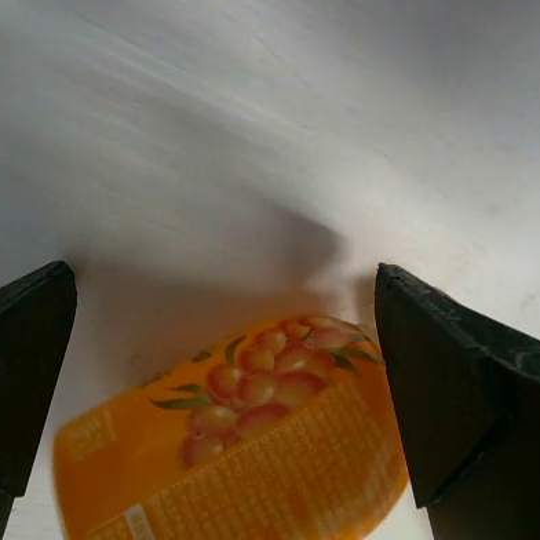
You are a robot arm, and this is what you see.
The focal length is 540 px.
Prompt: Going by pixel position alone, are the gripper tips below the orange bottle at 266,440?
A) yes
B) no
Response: B

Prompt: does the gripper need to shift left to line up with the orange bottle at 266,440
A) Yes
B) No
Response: B

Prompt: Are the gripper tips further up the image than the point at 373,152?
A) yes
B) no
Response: B

